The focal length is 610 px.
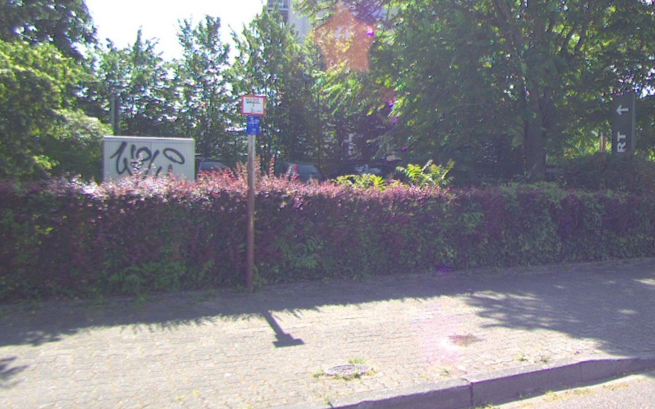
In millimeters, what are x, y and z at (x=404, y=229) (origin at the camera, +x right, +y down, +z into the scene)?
(973, 310, 7641)

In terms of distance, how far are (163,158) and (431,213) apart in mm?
3632

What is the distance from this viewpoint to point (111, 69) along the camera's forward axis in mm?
29205

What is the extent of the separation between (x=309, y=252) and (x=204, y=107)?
2403cm

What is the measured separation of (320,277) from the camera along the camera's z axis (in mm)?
7304

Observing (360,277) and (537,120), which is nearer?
(360,277)

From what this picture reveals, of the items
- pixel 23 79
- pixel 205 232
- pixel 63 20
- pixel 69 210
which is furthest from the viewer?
pixel 63 20

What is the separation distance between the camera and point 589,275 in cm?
794

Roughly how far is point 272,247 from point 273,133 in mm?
21484

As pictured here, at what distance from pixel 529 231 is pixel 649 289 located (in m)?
1.82

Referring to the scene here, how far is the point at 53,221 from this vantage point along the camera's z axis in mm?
6198

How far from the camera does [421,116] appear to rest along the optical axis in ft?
49.7

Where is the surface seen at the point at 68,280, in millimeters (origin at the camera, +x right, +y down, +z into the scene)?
(-2433, 685, 6279)

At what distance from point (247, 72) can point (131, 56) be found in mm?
6288

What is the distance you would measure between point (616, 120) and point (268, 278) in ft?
27.3

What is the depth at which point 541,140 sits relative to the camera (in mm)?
13388

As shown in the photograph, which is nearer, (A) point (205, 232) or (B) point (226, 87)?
(A) point (205, 232)

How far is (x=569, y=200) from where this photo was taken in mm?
8786

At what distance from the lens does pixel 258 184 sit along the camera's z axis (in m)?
7.01

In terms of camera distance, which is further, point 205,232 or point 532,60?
point 532,60

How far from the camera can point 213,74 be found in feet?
97.0

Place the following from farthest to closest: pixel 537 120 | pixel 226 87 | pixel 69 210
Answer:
1. pixel 226 87
2. pixel 537 120
3. pixel 69 210

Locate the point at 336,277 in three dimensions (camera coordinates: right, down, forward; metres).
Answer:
(0.13, 0.83, 7.40)
